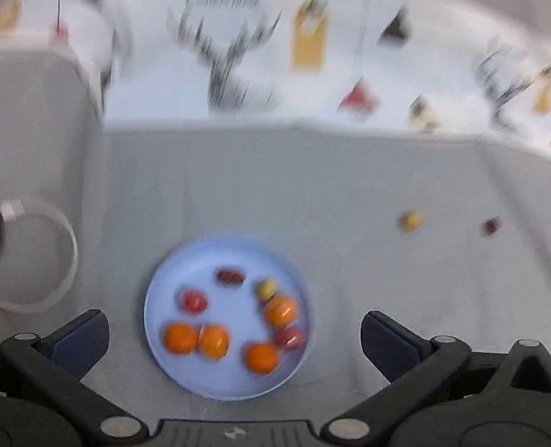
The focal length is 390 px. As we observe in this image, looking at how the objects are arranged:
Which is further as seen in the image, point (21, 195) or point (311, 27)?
point (311, 27)

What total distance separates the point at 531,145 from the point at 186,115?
2.537ft

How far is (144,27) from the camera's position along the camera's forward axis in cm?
55.0

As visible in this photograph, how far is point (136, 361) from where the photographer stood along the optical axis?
0.408 m

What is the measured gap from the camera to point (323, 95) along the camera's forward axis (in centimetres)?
67.8

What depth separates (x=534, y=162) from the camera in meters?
0.738

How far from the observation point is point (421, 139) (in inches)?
27.26

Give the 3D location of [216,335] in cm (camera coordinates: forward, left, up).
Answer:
(41.4, 6.4, -12.4)

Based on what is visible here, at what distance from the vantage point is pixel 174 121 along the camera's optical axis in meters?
0.599

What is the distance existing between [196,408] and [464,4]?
0.821 m

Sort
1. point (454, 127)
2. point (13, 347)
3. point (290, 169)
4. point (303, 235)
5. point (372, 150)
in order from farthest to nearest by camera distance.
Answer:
point (454, 127), point (372, 150), point (290, 169), point (303, 235), point (13, 347)

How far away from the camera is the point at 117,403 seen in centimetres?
37.9

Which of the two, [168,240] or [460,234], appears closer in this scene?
[168,240]

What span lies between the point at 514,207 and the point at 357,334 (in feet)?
1.433

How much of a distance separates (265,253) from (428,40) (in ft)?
1.760

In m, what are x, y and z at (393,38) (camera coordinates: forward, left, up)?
(0.659, -0.231, 0.348)

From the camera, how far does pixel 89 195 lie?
0.480 meters
